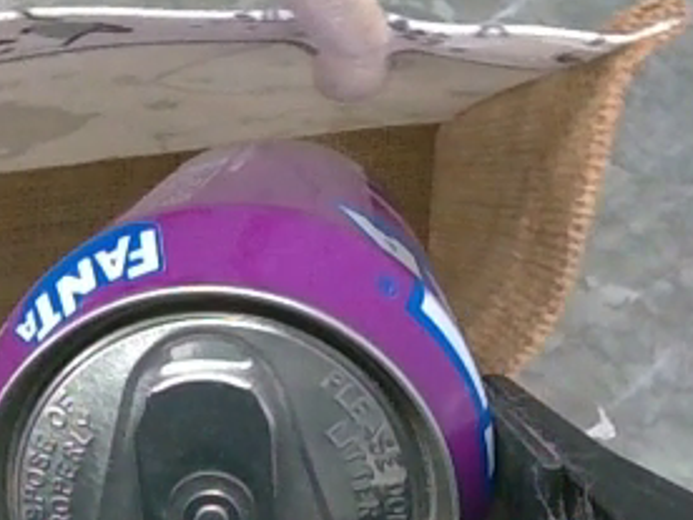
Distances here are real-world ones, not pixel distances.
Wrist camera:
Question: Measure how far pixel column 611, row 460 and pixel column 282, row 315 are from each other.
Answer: 3.9 cm.

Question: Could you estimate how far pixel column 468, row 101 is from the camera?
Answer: 25.2 cm.

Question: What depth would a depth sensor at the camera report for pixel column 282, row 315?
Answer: 10.8 cm.

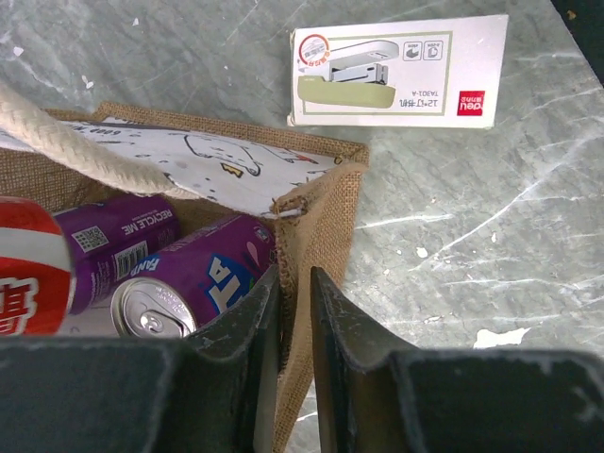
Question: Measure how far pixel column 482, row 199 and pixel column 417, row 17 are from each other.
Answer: 11.8 cm.

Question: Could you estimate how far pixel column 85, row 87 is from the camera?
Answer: 29.9 cm.

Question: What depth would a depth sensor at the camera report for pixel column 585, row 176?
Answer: 21.6 cm.

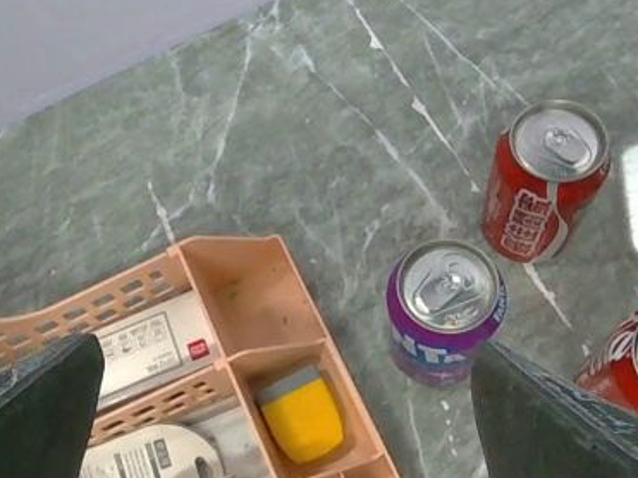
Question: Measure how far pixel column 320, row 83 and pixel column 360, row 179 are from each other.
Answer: 9.7 cm.

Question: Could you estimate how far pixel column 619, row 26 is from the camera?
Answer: 55.7 cm.

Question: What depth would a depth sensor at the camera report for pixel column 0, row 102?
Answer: 56.4 cm.

